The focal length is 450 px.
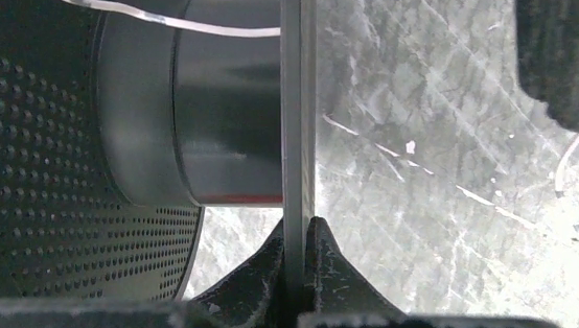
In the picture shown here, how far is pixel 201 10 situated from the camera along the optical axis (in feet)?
0.483

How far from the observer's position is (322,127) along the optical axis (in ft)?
1.012

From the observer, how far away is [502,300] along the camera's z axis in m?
0.281

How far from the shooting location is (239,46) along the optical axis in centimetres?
13.9

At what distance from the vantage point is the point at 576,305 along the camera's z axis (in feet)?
0.857

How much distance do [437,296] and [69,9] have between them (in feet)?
0.887

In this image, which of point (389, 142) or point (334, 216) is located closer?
point (389, 142)

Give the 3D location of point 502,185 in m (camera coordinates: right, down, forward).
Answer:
(0.130, 0.013, 0.265)

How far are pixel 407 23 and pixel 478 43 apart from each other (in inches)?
1.71

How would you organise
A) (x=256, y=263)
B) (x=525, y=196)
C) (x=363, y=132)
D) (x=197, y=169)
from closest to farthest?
(x=256, y=263) → (x=197, y=169) → (x=525, y=196) → (x=363, y=132)

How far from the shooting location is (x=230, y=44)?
14.0cm

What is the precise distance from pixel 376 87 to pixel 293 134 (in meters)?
0.215

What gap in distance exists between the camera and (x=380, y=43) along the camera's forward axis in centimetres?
27.8

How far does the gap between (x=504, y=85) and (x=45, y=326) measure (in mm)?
267

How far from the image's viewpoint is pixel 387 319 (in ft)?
0.109

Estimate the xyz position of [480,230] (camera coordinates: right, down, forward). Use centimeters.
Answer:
(12.2, 4.2, 27.7)

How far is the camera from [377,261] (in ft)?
1.028

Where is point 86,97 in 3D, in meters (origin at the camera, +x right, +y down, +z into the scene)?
(-0.058, -0.019, 0.134)

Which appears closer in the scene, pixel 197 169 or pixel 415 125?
pixel 197 169

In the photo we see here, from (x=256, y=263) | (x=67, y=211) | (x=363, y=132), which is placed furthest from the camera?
(x=363, y=132)

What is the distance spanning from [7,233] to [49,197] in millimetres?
16

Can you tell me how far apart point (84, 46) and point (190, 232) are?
11.0 cm
